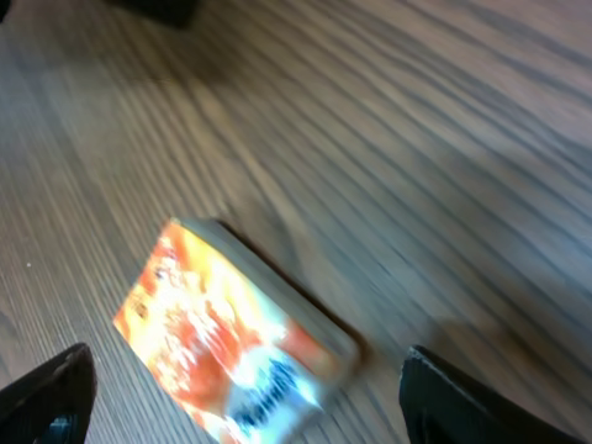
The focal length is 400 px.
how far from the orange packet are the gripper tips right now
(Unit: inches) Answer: From the end effector fingertips to the orange packet it is 1.2 inches.
